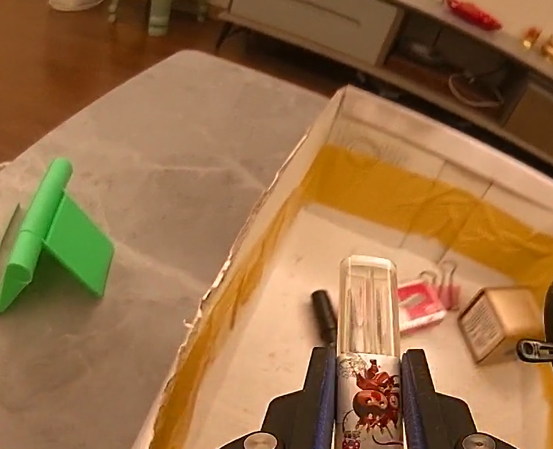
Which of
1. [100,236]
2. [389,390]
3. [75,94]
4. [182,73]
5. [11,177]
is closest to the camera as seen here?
[389,390]

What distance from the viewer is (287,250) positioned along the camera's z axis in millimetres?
331

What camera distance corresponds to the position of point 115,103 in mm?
435

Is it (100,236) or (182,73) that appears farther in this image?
(182,73)

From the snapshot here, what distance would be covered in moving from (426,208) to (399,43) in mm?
1345

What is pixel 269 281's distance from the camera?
1.007 ft

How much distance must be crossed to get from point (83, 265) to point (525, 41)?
1739mm

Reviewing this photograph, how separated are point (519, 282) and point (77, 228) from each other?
352mm

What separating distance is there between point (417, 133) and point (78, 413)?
28.6 cm

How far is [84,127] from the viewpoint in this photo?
0.40m

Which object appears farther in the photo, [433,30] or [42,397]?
[433,30]

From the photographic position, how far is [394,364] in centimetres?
11.0

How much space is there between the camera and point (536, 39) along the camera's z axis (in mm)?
1366

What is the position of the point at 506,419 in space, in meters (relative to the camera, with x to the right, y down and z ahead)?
(0.161, 0.141, 0.253)

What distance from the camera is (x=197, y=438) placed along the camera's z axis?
0.22m

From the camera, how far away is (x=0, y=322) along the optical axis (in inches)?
9.38

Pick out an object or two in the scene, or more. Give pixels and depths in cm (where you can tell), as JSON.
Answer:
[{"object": "black pen", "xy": [324, 315], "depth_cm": 28.0}, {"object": "red-printed label", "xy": [372, 410], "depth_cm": 10.3}, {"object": "green phone stand", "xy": [44, 242], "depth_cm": 23.1}, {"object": "open white box", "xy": [260, 208]}]

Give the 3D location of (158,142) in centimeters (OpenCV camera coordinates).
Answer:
(-11.6, -7.9, 40.1)
